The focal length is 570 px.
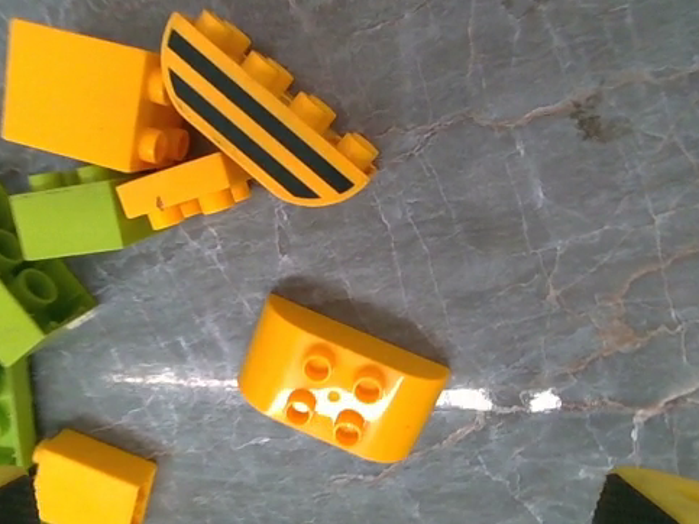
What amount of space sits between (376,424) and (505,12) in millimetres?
122

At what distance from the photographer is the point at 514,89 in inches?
6.39

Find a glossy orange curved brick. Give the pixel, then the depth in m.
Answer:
(343, 397), 0.168 m

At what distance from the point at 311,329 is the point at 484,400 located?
0.062 m

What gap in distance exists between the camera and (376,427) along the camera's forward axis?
0.560 feet

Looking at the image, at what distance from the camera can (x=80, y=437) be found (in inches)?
7.98

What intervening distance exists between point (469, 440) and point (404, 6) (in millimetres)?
136

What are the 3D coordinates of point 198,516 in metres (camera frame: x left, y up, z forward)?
(0.057, -0.097, 0.209)

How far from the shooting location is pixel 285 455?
0.198 metres

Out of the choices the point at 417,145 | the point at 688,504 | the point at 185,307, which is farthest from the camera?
the point at 185,307

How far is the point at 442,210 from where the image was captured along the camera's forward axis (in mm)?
172

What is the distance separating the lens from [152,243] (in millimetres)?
185

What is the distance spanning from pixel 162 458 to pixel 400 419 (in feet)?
0.312

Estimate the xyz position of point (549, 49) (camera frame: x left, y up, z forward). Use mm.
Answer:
(-54, 58, 159)

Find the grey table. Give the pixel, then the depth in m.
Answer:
(568, 154), 0.165 m

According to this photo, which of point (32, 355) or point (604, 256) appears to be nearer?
point (604, 256)

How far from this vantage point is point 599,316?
17.4cm

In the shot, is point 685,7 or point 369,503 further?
point 369,503

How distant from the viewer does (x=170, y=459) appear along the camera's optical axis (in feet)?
0.671
